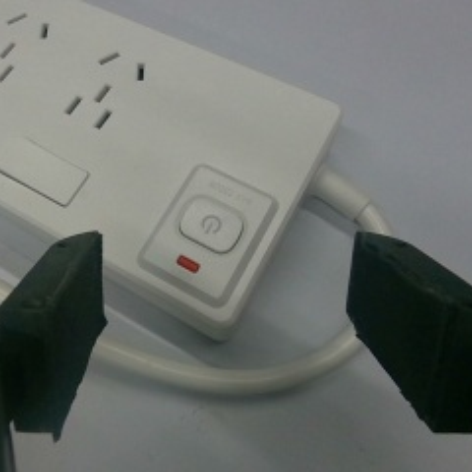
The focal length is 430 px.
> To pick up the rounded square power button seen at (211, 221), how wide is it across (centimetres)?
approx. 1.8 centimetres
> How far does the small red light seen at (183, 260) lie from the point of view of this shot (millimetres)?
approx. 124 millimetres
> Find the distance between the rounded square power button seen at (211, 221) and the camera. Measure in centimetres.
approx. 12.8 centimetres
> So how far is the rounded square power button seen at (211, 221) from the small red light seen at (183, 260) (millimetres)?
approx. 14 millimetres
